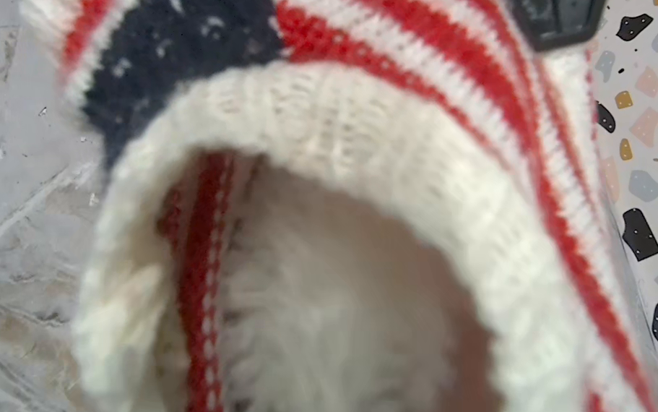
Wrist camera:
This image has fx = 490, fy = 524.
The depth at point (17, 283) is 25.0 centimeters.
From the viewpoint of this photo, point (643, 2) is 61.8 centimeters away.
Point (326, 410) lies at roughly 8.5 centimeters from the camera.
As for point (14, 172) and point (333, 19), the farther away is point (14, 172).
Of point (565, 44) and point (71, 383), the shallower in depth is point (565, 44).
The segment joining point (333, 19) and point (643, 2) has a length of 72.0 centimeters.
